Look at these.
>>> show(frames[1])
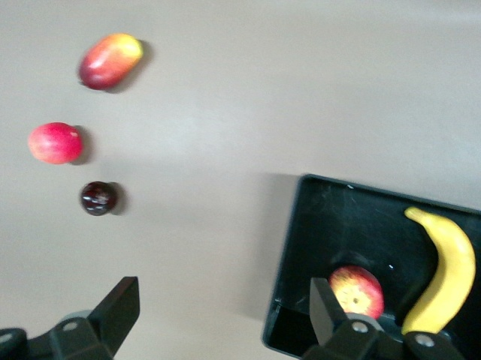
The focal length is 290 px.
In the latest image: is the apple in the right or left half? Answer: Right
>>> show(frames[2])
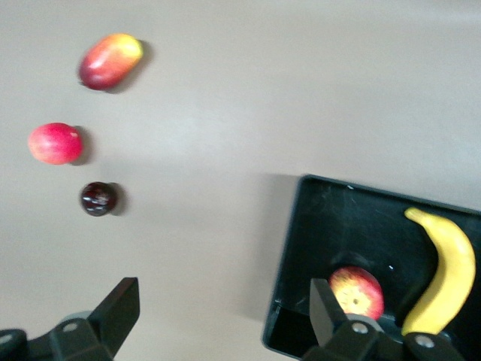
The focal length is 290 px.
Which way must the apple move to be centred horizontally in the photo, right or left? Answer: Left
